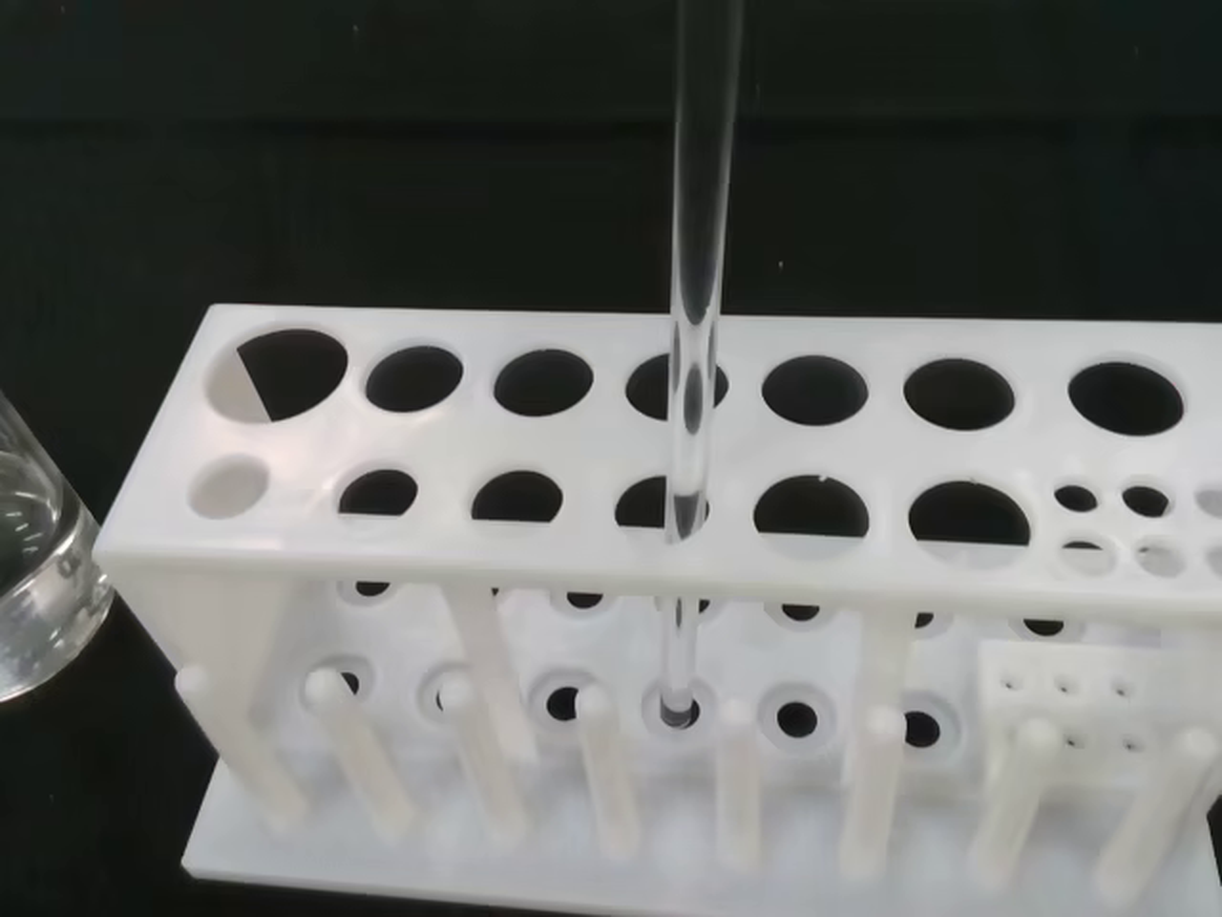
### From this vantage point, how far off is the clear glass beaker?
30.4 cm.

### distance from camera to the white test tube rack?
29.3 cm.

